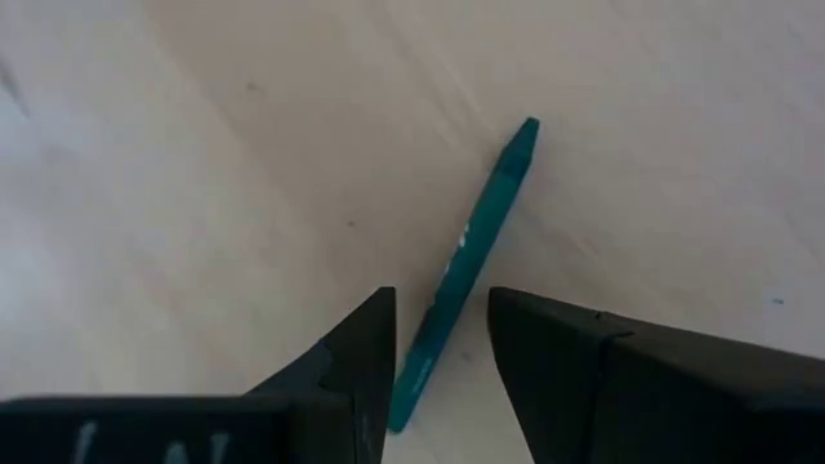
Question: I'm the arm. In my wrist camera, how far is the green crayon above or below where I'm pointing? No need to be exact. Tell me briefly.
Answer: Jog 8 millimetres up.

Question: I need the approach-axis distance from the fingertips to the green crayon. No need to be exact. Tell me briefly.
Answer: About 6 millimetres, forward only.

